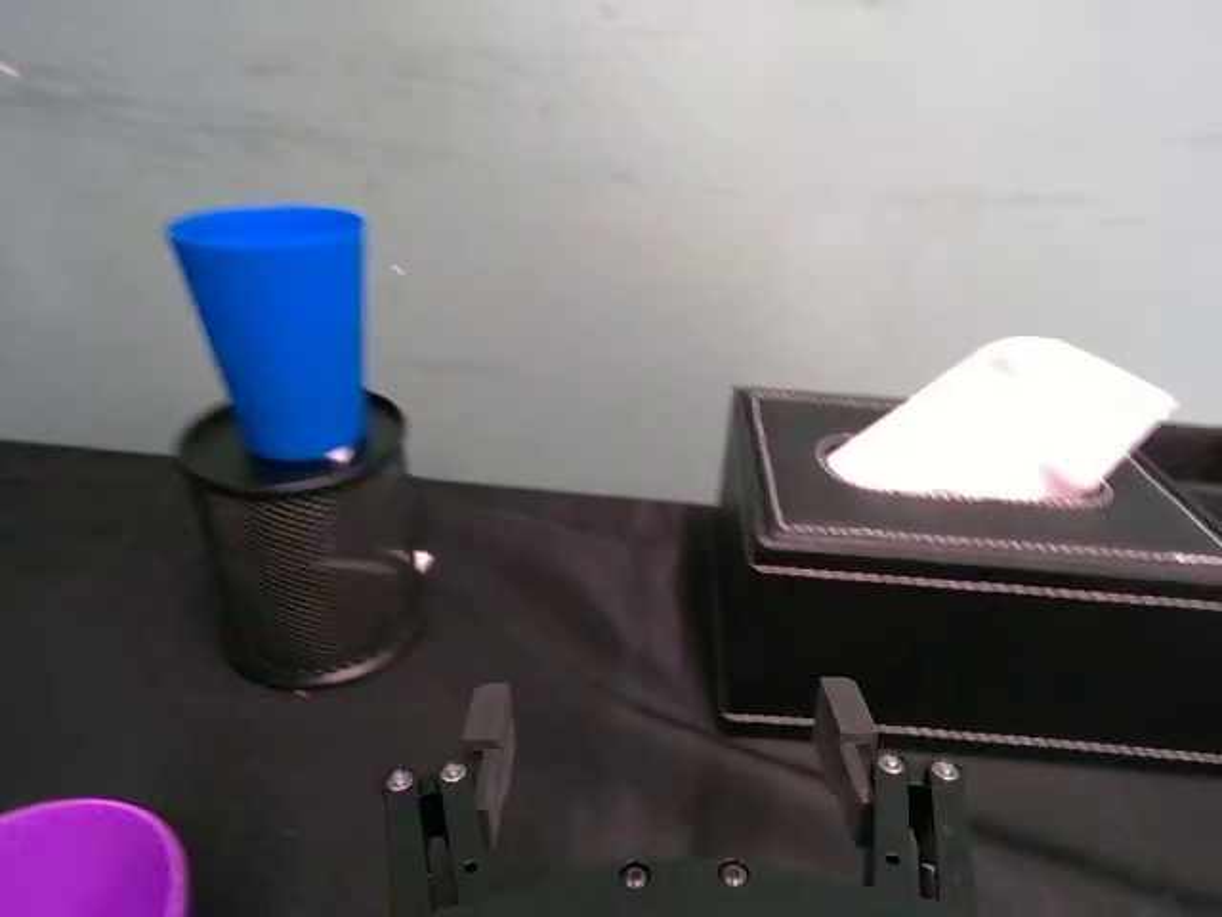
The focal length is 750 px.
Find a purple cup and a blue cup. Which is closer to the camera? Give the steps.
Purple cup: pixel (128, 860), depth ~ 18.8 cm
Blue cup: pixel (273, 276), depth ~ 23.3 cm
Comparison: 18.8 < 23.3
Closer to the camera: purple cup
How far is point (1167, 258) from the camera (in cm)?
58.5
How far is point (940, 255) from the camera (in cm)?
60.2
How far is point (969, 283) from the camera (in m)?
0.611
